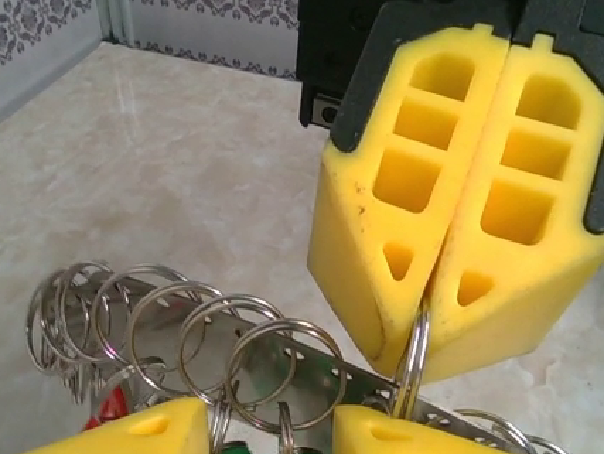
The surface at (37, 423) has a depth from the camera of 39 centimetres.
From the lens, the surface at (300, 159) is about 64 centimetres away.
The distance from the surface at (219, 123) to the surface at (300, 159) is 12 centimetres.
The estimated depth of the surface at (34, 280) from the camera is 49 centimetres.
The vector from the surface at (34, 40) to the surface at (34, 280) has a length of 41 centimetres.
